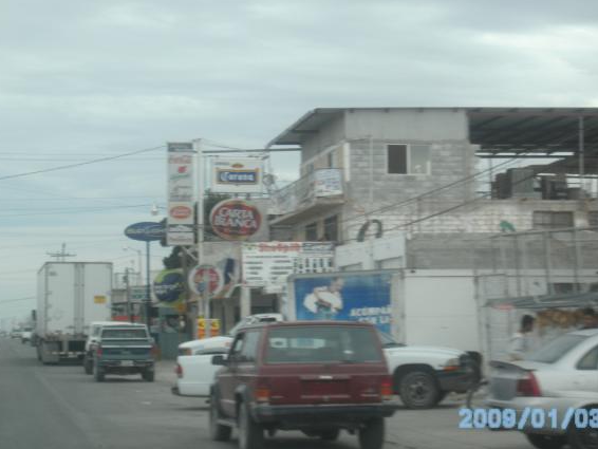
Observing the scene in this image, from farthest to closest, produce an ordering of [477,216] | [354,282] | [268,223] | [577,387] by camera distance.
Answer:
[268,223] > [477,216] > [354,282] > [577,387]

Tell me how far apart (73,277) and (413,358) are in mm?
28013

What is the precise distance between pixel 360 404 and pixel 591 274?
12548 mm

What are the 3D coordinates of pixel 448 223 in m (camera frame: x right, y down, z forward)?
(5.86, -0.04, 40.39)

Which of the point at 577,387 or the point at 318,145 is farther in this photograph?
the point at 318,145

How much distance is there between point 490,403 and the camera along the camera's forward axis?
12929 millimetres

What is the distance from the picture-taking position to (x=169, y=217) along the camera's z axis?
1543 inches

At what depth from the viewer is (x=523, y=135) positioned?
44236mm

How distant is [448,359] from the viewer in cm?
1982

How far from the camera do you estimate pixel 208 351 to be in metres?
22.4

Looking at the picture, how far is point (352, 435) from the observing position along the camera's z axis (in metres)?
15.6

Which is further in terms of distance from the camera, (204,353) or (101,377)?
(101,377)

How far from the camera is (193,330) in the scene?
48.5 metres

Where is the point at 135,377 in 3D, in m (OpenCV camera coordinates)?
(-5.69, 5.34, 36.05)

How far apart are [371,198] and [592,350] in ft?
97.1

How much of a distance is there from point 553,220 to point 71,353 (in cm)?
2113

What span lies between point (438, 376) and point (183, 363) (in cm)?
497

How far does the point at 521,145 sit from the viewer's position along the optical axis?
4595cm

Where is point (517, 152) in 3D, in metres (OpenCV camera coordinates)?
(9.99, -3.29, 47.13)

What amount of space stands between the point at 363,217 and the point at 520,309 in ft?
70.9

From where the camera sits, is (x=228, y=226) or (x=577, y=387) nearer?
(x=577, y=387)

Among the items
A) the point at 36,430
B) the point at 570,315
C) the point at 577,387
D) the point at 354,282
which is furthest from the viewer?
the point at 354,282

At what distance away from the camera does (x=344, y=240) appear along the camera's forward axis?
41.6 metres
